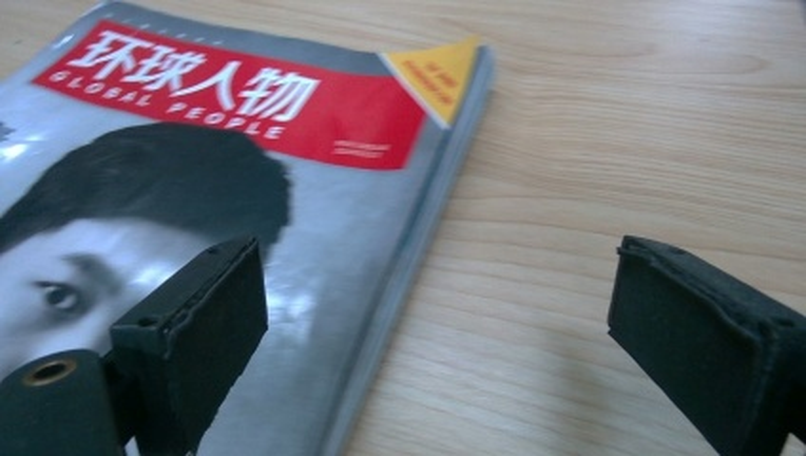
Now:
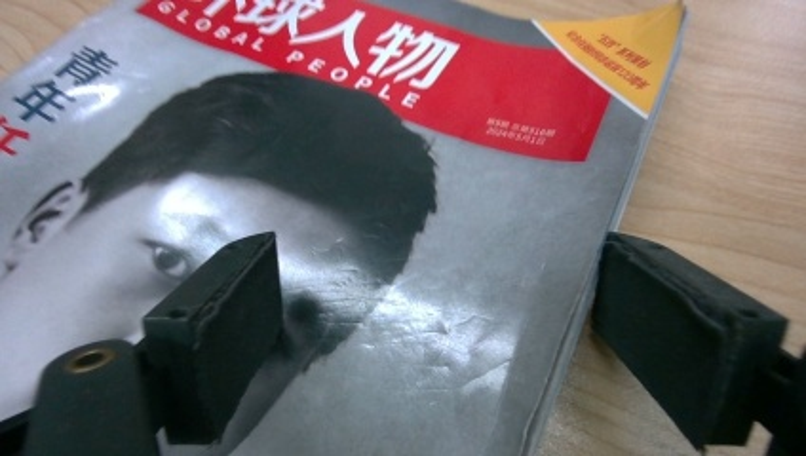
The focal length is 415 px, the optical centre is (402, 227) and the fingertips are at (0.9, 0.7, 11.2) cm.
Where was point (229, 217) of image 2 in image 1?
[114, 252]
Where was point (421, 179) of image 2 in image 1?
[278, 199]
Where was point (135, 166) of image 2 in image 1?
[30, 219]
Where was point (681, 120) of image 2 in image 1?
[502, 122]
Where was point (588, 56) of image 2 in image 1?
[416, 80]
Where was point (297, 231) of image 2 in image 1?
[173, 256]
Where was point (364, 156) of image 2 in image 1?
[233, 186]
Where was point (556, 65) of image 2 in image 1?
[392, 90]
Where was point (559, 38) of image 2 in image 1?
[399, 67]
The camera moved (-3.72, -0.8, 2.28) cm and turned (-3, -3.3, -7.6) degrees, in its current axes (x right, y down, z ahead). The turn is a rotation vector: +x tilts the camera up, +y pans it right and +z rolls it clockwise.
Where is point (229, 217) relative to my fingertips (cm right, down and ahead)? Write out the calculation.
Match in image 1: (114, 252)
Lens distortion: small
Corrected for the turn = (114, 252) rotated by (3, 3.3, 7.6) degrees = (149, 194)
Disparity in x = 149 - 229 = -80 px
Pixels from centre = 149 - 402 = -253 px
Depth = (focal length × move right - pixels from centre × move ahead) / disparity = (415 × (-3.72) - (-253) × 2.28) / (-80) = (-1543.8 - (-576.84)) / (-80) = -966.96 / (-80) = 12.1 cm
Right of the camera = (x - centre x) × depth / focal length = (229 - 402) × 12.1 / 415 = -5.0 cm
Down from the camera = (y - centre y) × depth / focal length = (217 - 227) × 12.1 / 415 = -0.3 cm
Offset = (right, down, depth) - fingertips = (-5.0, -0.3, 12.1) - (0.9, 0.7, 11.2) = (-5.9, -1.0, 0.9) cm
Between the fingers? no
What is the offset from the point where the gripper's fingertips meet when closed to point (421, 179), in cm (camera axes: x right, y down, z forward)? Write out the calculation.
Match in image 1: (278, 199)
Lens distortion: small
Corrected for the turn = (278, 199) rotated by (3, 3.3, 7.6) degrees = (309, 163)
Disparity in x = 309 - 421 = -112 px
Pixels from centre = 309 - 402 = -93 px
Depth = (focal length × move right - pixels from centre × move ahead) / disparity = (415 × (-3.72) - (-93) × 2.28) / (-112) = (-1543.8 - (-212.04)) / (-112) = -1331.76 / (-112) = 11.9 cm
Right of the camera = (x - centre x) × depth / focal length = (421 - 402) × 11.9 / 415 = 0.5 cm
Down from the camera = (y - centre y) × depth / focal length = (179 - 227) × 11.9 / 415 = -1.4 cm
Offset = (right, down, depth) - fingertips = (0.5, -1.4, 11.9) - (0.9, 0.7, 11.2) = (-0.4, -2.1, 0.7) cm
Between the fingers? maybe
